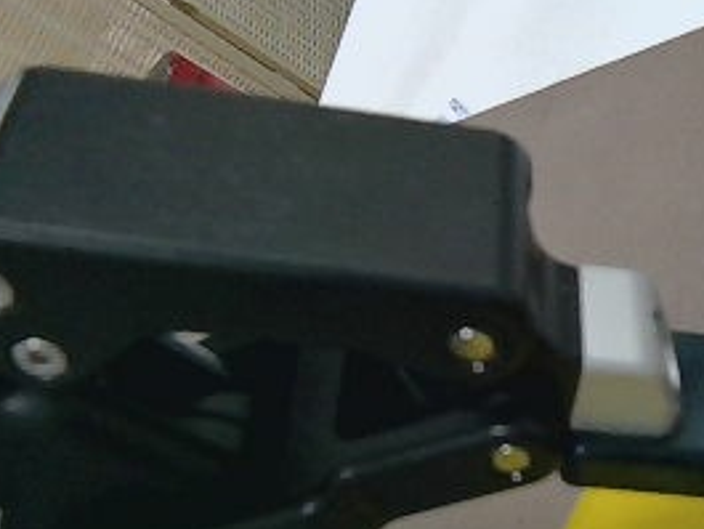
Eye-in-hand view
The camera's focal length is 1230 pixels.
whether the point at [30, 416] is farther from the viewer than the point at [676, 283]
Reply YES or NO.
NO.

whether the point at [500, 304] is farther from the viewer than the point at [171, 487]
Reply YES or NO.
NO.

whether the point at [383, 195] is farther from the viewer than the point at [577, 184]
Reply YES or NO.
NO.

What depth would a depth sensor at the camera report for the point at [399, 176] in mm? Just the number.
138

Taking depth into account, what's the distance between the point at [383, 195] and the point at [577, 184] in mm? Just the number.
661

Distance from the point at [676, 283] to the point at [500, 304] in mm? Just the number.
560

